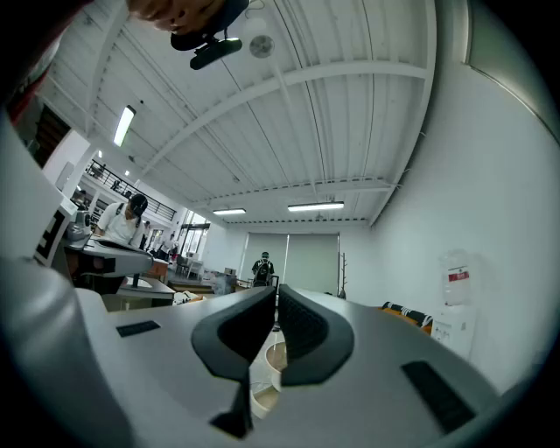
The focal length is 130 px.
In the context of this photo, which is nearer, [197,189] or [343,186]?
[343,186]

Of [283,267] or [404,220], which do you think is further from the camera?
[283,267]

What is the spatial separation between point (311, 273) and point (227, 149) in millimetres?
3840

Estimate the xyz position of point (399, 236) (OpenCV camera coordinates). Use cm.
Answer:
(215.1, 24.5, 195.8)

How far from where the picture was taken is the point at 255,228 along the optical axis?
187.62 inches

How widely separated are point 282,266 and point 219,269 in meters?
2.426

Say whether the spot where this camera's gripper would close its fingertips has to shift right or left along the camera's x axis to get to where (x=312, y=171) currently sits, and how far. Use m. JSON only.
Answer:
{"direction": "right", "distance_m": 0.545}

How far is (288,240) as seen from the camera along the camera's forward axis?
4459 millimetres

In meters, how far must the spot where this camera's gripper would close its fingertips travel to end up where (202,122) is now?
2.048

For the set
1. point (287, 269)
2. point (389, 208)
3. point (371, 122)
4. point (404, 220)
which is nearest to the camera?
point (371, 122)

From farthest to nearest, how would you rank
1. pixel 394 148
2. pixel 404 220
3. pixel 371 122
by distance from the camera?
1. pixel 404 220
2. pixel 394 148
3. pixel 371 122

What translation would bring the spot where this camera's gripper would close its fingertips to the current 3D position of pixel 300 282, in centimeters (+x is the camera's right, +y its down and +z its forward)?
(58.5, 177.5, 378.8)

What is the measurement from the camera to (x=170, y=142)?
1549 mm

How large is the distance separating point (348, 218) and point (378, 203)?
1.098 meters

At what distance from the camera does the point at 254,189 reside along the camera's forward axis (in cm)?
296.4

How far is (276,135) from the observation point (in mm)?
1620

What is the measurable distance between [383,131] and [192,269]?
6030 mm

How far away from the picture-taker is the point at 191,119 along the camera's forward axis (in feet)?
4.461

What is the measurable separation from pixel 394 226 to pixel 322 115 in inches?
94.07

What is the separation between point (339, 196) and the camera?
8.919 feet

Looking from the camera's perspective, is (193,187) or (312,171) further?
(193,187)

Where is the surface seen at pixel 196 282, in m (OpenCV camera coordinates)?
(-2.862, 1.975, 3.787)

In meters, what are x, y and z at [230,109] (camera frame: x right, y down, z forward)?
(-0.637, -1.411, 1.290)

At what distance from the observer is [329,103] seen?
1.131 metres

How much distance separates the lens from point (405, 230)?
1.756 metres

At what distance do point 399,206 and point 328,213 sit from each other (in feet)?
5.856

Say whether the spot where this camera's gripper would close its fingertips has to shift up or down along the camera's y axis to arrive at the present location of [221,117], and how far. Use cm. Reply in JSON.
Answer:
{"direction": "up", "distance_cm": 144.6}
